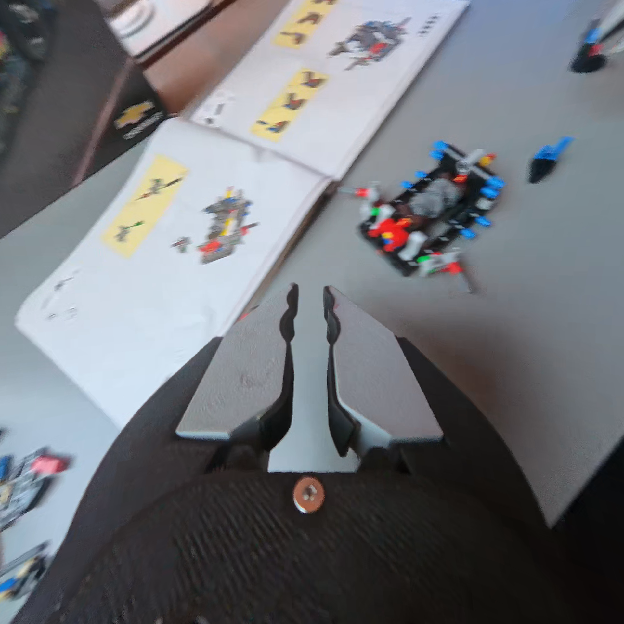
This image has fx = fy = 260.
Does the point at [417, 116] appear closer to the camera than the point at [369, 356] in this picture?
1: No
2: Yes
1
Depth to the point at [280, 572], please.
1: 6.5 cm
2: 4.1 cm
3: 1.6 cm
4: 2.6 cm
2
What distance is the point at [326, 428] from the camera at?
1: 18.1 cm
2: 3.9 cm
3: 8.4 cm
4: 1.8 cm
1
